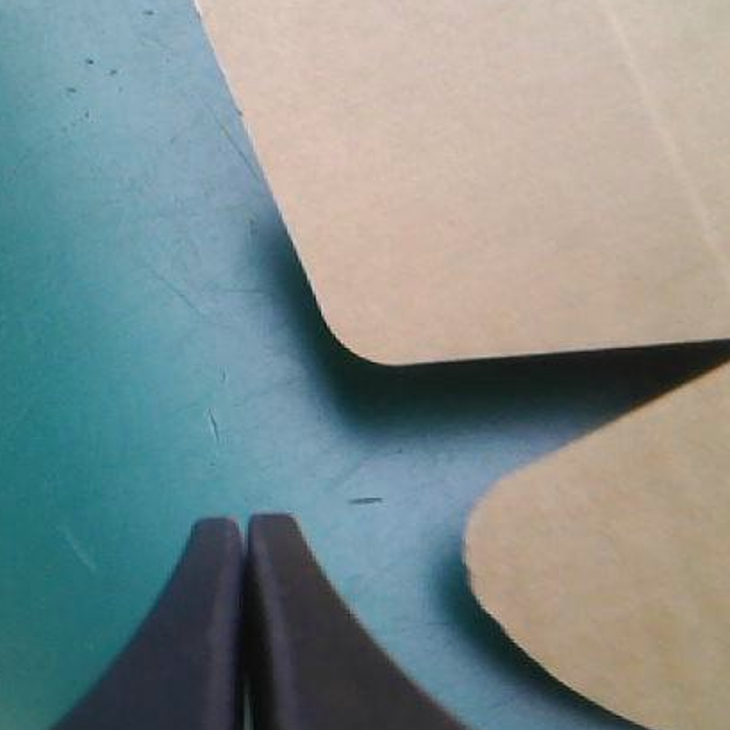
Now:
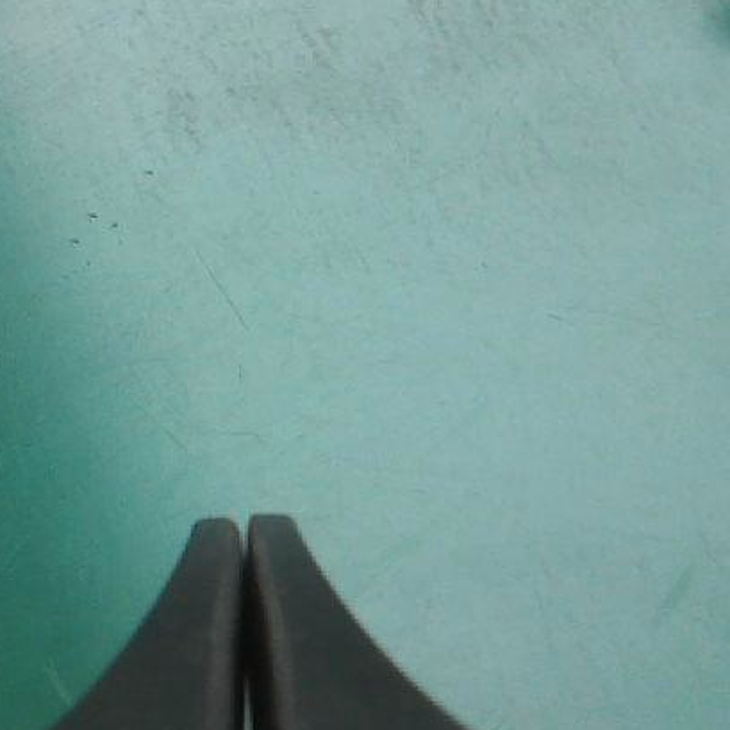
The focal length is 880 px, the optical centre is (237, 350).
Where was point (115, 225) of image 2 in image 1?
[114, 71]
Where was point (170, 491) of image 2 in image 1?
[181, 351]
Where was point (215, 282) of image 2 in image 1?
[223, 131]
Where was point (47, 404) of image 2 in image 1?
[49, 263]
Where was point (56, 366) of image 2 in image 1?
[57, 224]
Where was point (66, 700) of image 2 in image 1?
[81, 557]
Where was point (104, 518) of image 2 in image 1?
[113, 379]
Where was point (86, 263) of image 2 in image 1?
[85, 113]
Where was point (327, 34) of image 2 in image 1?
out of view
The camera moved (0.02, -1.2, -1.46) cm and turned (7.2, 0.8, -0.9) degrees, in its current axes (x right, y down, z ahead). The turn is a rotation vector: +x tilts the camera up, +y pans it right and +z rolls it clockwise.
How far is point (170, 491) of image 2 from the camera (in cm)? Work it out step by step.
In image 1: (181, 351)
Lens distortion: small
Corrected for the turn = (181, 351) rotated by (-7.2, -0.8, 0.9) degrees = (167, 461)
Parallax in y = 461 - 491 = -30 px
Pixels from centre = 461 - 350 = 111 px
Depth = (focal length * move down - pixels from centre * move ahead) / parallax = (880 * (-1.2) - 111 * (-1.46)) / (-30) = (-1056 - (-162.06)) / (-30) = -893.94 / (-30) = 29.8 cm
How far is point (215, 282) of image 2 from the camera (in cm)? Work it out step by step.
In image 1: (223, 131)
Lens distortion: small
Corrected for the turn = (223, 131) rotated by (-7.2, -0.8, 0.9) degrees = (214, 245)
Parallax in y = 245 - 282 = -37 px
Pixels from centre = 245 - 350 = -105 px
Depth = (focal length * move down - pixels from centre * move ahead) / parallax = (880 * (-1.2) - (-105) * (-1.46)) / (-37) = (-1056 - 153.3) / (-37) = -1209.3 / (-37) = 32.7 cm
